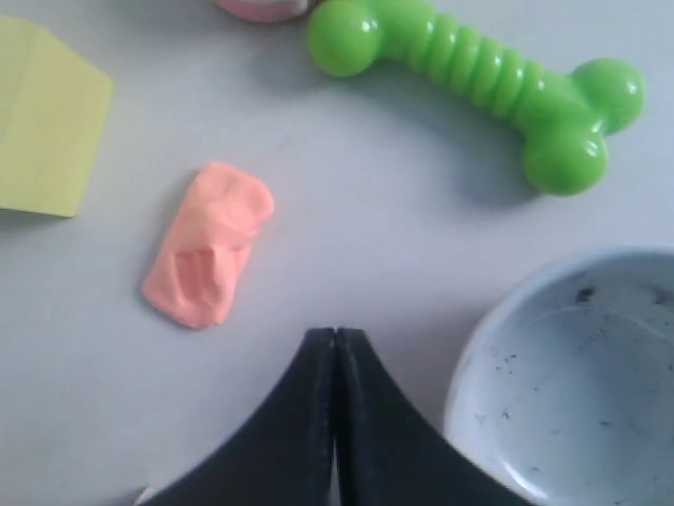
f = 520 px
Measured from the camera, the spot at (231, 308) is 0.22 meters away.
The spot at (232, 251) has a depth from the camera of 0.21 meters.
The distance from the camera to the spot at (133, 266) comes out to 0.22 meters.
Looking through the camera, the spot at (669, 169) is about 0.23 meters away.
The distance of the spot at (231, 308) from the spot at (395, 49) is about 0.13 meters.
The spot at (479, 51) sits 0.20 meters from the camera.
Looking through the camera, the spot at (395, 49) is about 0.21 meters away.
